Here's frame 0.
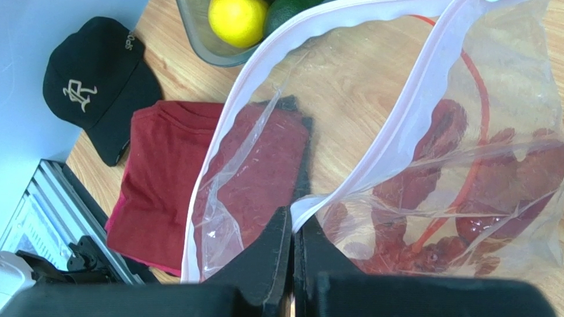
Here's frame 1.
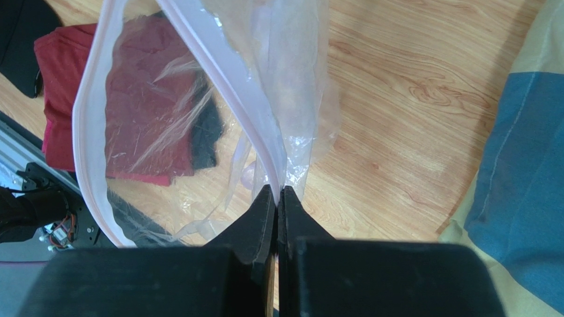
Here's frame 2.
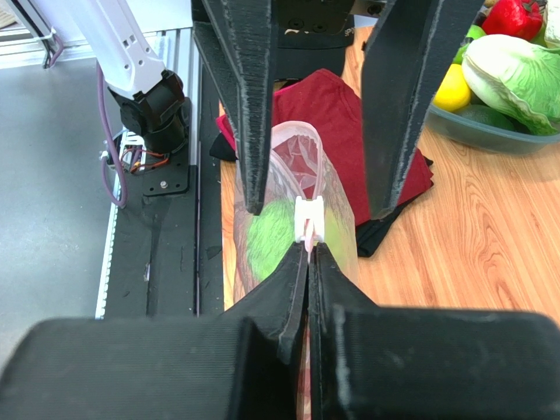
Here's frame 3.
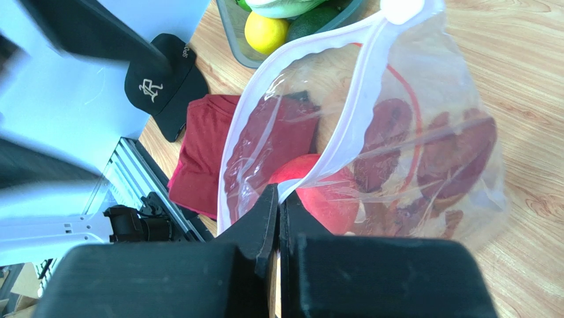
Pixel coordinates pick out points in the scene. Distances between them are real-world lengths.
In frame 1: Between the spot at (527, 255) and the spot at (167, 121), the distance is 0.404 metres.
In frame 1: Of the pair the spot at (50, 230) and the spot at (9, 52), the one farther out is the spot at (50, 230).
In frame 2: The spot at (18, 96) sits 0.738 metres from the camera.
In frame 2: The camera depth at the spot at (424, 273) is 0.486 metres.
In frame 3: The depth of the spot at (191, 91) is 0.611 metres.
